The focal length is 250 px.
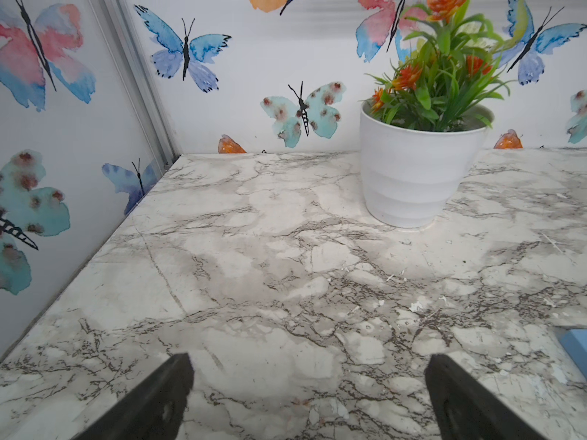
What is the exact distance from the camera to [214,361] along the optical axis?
19.3cm

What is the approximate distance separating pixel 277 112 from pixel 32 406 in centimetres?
44.6

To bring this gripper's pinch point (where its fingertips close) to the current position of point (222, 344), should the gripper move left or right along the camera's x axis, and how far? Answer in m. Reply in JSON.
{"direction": "left", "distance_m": 0.062}

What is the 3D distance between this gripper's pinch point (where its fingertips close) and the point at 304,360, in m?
0.107

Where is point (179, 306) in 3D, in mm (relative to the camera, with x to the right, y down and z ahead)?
(-104, 75, 232)

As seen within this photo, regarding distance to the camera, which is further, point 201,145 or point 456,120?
point 201,145

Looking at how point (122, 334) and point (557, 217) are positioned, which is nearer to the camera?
point (122, 334)

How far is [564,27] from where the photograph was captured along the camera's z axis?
0.359 m

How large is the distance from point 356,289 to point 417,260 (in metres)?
0.078

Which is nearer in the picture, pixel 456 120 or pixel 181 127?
pixel 456 120

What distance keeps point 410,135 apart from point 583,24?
1.381 feet

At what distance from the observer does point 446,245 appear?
26.6 centimetres

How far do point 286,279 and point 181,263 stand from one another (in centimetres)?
11.7

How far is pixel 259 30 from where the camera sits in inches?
15.63

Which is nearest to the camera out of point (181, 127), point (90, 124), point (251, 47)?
point (90, 124)

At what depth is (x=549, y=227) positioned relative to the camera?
0.903 ft

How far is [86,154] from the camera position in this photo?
0.359 m

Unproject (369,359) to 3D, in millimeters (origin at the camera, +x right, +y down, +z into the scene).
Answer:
(59, 101, 185)

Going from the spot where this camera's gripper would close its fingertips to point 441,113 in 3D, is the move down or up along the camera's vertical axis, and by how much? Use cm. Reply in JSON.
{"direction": "up", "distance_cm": 13.6}

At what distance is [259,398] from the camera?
0.566 ft

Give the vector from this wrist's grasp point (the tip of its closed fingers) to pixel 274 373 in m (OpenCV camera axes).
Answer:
(-0.019, 0.055, 0.090)

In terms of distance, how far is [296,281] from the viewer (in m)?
0.243

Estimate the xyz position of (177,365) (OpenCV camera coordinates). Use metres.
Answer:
(-0.041, 0.049, 0.089)

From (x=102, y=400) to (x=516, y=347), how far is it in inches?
12.26

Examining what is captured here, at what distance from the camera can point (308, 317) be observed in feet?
0.703

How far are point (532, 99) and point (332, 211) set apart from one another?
1.386ft

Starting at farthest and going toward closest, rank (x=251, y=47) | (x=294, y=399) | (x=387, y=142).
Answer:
(x=251, y=47) → (x=387, y=142) → (x=294, y=399)
